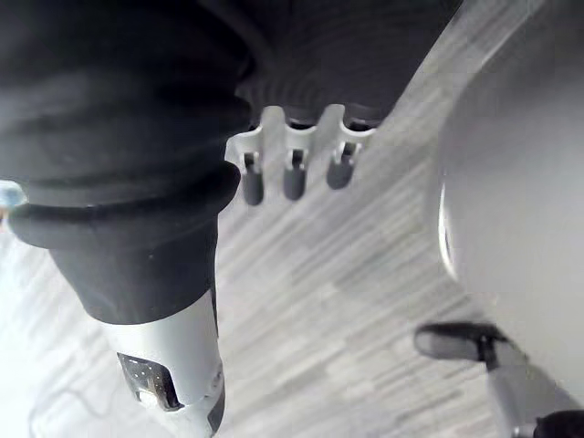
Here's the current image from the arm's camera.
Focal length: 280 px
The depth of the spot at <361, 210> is 0.580 metres.
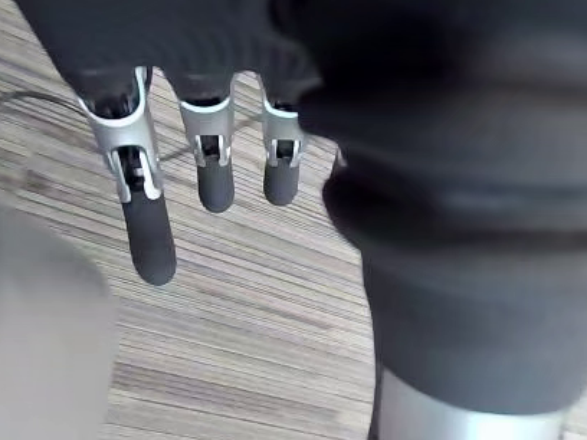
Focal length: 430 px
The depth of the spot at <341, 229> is 0.077 metres.
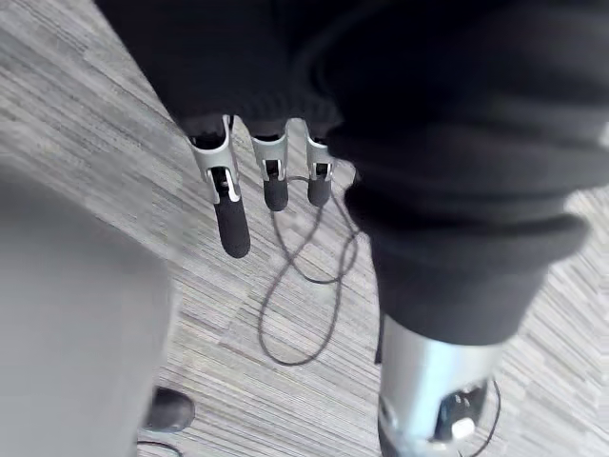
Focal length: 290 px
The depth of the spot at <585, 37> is 0.039 metres.
